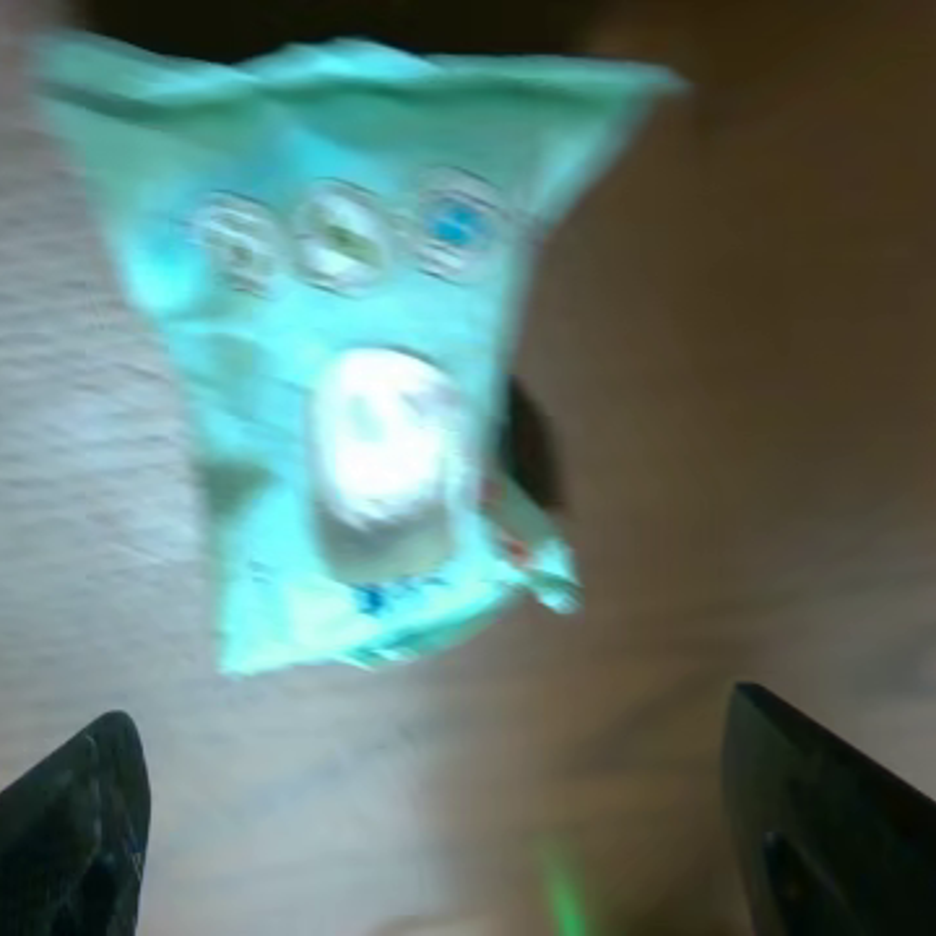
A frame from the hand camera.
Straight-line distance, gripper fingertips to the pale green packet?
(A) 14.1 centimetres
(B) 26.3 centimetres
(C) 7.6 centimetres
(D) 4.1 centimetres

(C)

